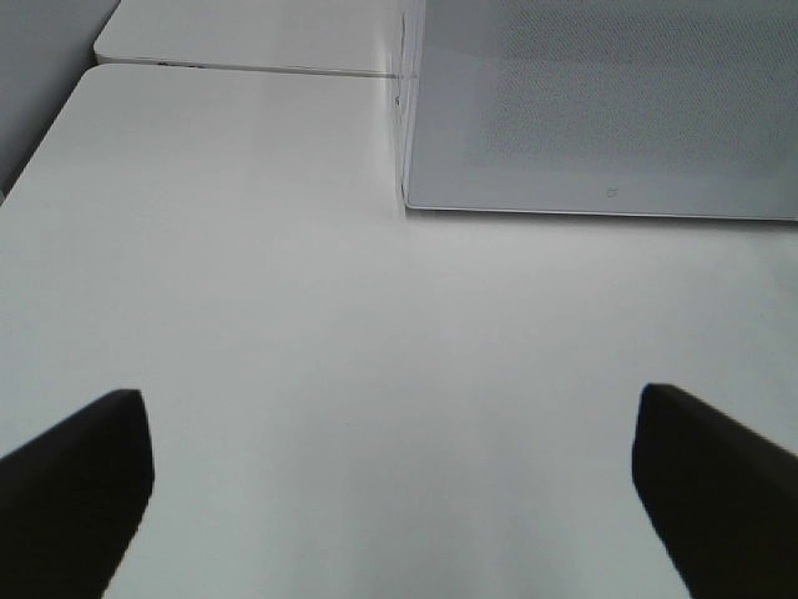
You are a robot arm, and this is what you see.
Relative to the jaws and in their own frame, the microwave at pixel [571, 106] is 135mm right, 25mm up and 369mm forward.
